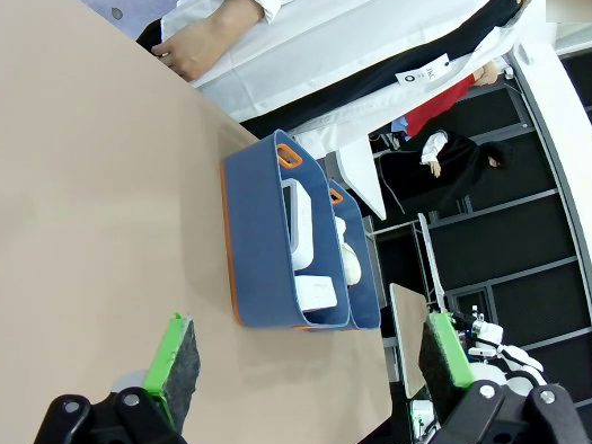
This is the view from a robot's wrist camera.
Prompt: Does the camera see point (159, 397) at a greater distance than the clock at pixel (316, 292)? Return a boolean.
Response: false

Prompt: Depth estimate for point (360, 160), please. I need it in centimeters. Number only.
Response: 161.3

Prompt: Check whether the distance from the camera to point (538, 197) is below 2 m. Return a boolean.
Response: false

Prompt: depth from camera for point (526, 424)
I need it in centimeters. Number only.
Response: 8.4

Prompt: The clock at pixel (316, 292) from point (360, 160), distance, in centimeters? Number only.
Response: 112.9

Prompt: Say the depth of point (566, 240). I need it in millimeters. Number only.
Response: 4168

